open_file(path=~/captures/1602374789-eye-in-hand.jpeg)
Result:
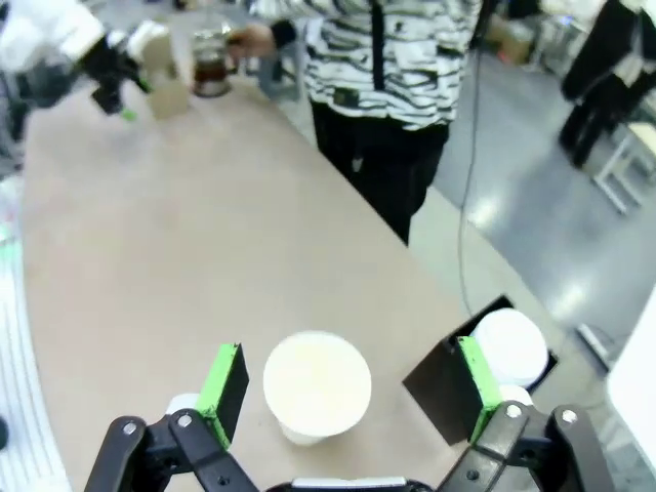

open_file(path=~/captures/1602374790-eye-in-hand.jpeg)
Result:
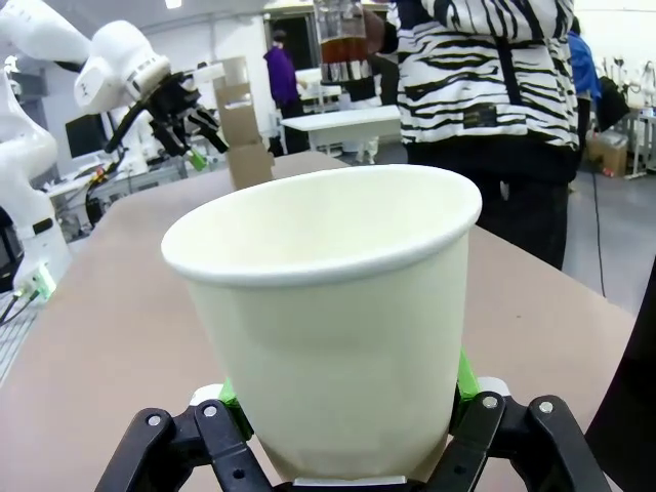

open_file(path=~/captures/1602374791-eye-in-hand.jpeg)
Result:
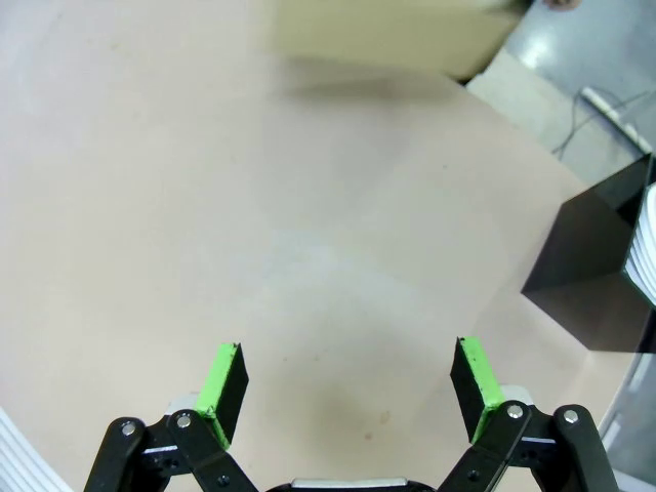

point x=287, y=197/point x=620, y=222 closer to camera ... Point x=620, y=222
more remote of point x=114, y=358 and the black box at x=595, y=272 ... Point x=114, y=358
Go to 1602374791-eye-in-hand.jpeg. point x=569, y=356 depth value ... 312 mm
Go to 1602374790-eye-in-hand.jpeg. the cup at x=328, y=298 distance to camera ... 61 mm
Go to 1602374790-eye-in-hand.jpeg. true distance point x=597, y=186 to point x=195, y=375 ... 4438 mm
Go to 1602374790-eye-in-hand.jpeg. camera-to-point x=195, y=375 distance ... 276 mm
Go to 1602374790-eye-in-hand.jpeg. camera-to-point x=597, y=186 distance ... 3381 mm
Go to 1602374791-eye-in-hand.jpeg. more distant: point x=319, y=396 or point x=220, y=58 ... Point x=220, y=58
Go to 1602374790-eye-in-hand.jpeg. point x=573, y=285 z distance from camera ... 321 mm
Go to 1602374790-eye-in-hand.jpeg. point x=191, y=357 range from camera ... 300 mm
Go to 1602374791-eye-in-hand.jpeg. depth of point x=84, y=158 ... 336 mm
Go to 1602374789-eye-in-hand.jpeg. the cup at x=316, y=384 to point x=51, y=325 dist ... 426 mm
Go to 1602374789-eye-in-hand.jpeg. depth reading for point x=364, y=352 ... 497 mm
